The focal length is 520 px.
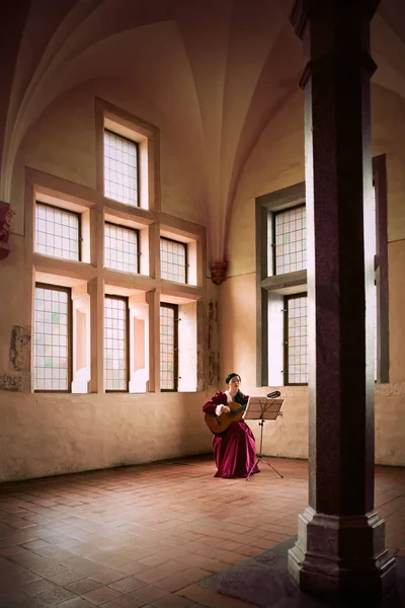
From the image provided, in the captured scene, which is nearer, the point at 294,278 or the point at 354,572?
the point at 354,572

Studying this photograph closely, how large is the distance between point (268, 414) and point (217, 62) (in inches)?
235

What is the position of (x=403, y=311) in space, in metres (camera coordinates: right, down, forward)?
(3.12, 0.12, 8.15)

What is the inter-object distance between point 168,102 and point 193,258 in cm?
303

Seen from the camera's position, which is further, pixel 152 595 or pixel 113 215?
pixel 113 215

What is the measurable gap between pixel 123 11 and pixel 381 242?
527 cm

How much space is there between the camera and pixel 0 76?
684cm

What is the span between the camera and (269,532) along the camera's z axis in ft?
15.3

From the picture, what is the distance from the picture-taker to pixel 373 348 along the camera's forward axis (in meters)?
3.52

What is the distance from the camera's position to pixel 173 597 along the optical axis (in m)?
3.24

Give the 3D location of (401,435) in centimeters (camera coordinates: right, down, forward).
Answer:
(307, 202, 808)

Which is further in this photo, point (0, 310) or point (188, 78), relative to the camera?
point (188, 78)

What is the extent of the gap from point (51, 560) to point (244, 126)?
8226mm

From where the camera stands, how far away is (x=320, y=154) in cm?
358

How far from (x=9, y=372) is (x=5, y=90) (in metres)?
3.82

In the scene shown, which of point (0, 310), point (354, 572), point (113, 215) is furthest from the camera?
point (113, 215)

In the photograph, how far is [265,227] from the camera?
10.3 meters

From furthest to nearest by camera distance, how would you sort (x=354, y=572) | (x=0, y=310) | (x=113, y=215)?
(x=113, y=215), (x=0, y=310), (x=354, y=572)

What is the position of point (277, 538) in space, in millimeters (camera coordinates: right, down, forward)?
(641, 1991, 4453)

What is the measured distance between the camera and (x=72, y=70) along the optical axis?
813 centimetres

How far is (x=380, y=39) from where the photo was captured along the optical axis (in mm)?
7594

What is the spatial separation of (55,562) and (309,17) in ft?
14.2

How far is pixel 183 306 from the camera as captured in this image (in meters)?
10.7
